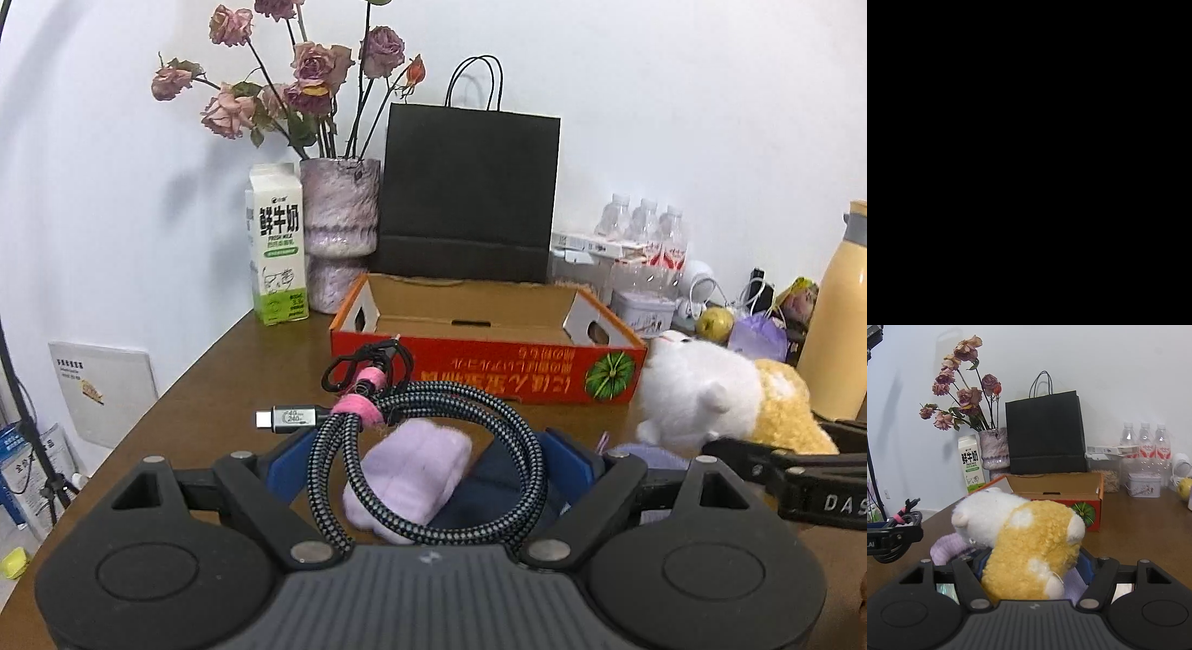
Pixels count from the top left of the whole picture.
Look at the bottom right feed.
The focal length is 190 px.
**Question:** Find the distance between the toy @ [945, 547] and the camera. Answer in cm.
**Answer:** 28.7 centimetres

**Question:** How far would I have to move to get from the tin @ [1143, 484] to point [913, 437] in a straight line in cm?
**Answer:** 120.1 centimetres

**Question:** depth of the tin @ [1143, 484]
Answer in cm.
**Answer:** 47.4 centimetres

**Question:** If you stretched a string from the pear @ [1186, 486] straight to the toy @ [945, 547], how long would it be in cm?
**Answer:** 60.7 centimetres

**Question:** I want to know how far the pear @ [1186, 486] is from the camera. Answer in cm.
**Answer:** 38.5 centimetres

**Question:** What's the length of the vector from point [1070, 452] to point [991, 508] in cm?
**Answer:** 46.7 centimetres

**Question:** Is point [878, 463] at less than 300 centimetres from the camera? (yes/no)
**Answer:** yes

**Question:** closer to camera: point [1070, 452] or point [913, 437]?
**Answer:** point [1070, 452]

